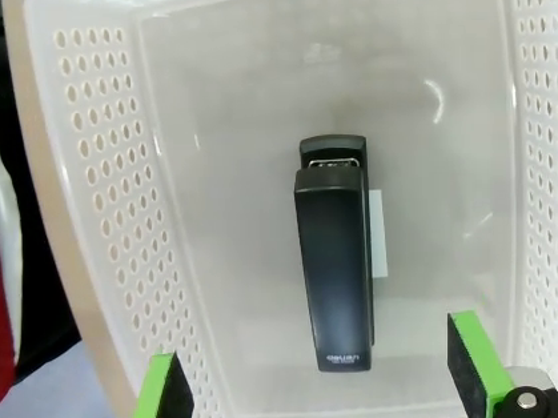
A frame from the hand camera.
In camera coordinates, the black stapler has a depth of 0.205 meters.
The object referred to as the black stapler is roughly 0.118 meters long.
The black stapler is approximately 0.029 meters in width.
